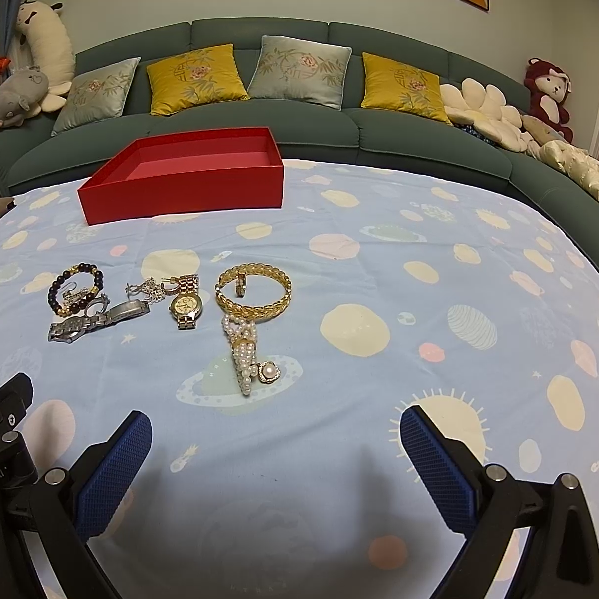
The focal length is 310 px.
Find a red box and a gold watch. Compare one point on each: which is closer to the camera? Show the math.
Red box: at (180, 158), depth ≈ 46.9 cm
Gold watch: at (186, 306), depth ≈ 20.9 cm
Compare the depths: 20.9 < 46.9
Answer: gold watch
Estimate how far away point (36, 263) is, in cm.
26.3
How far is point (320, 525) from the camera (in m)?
0.12
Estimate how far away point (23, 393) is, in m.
0.11
